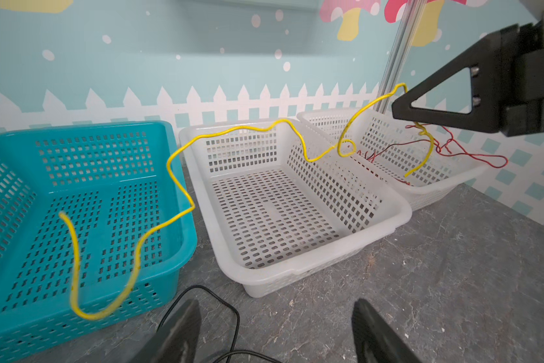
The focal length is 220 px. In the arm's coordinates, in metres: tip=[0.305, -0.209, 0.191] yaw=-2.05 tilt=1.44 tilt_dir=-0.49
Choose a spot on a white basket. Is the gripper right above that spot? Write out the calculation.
White basket: at (291, 214)
Going straight down, the gripper lands: below the picture
Offset right in the picture: about 0.049 m
Offset up in the picture: about 0.263 m
Picture right, in the arm's axes = (cos(yaw), sin(yaw)) = (cos(-2.05), sin(-2.05)) = (-0.461, -0.887)
Picture up, in the arm's axes = (-sin(yaw), cos(yaw)) = (0.887, -0.461)
Move = offset right * picture right + offset up * picture up = 0.049 * (-0.461, -0.887) + 0.263 * (0.887, -0.461) = (0.211, -0.165) m
New position = tip + move = (0.305, -0.209) + (0.211, -0.165) = (0.516, -0.374) m
Length of the move = sqrt(0.211^2 + (-0.165)^2) = 0.268 m
Lined up (within 0.02 m)? 0.268 >= 0.02, so no
